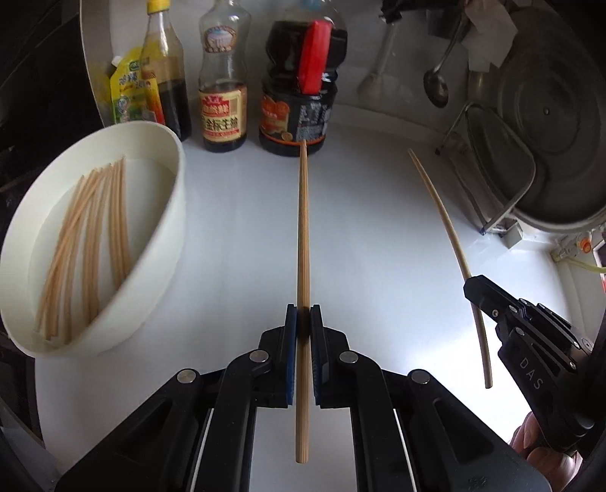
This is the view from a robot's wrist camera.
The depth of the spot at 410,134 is 41 centimeters.
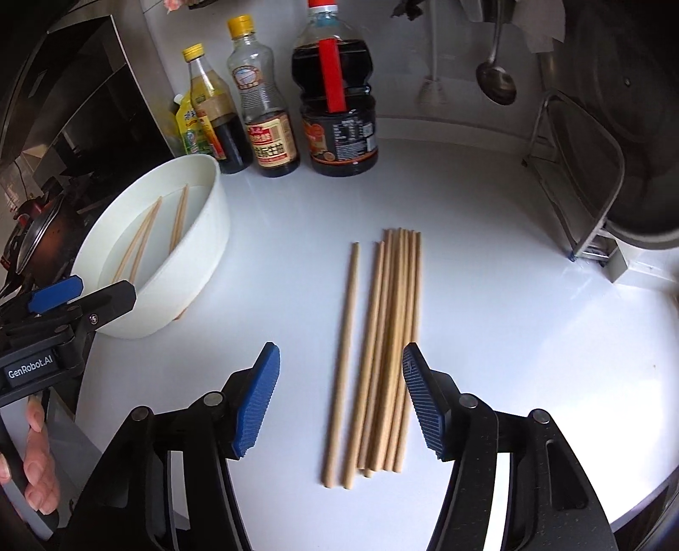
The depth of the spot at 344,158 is 32 centimeters.
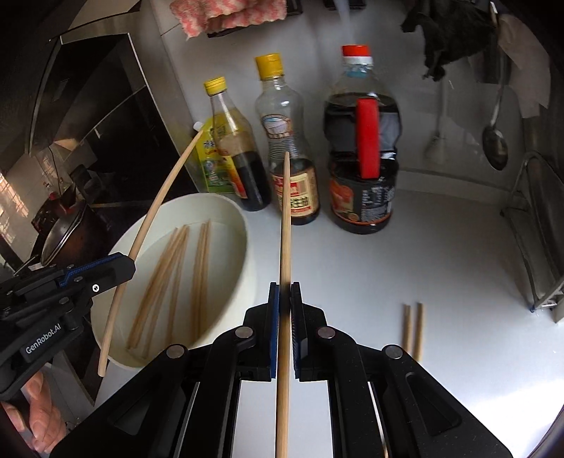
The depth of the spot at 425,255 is 27 centimeters.
